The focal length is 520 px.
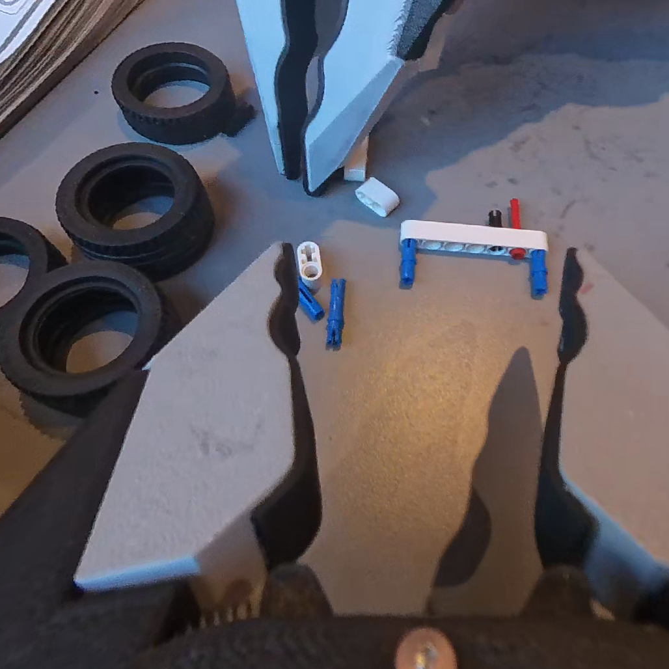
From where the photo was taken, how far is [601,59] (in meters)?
0.227

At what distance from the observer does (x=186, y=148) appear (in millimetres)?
214

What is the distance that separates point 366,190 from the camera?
0.194 metres

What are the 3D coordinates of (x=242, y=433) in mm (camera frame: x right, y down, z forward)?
(-12, 14, 83)

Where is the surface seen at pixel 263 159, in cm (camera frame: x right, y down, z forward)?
(-2.5, -7.0, 21.1)

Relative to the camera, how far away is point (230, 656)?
5.5cm

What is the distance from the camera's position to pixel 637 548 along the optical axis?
0.195ft

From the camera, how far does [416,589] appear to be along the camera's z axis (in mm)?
149

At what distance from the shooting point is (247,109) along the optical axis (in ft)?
0.702

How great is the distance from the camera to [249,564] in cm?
7.3

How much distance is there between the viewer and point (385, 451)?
6.46 inches
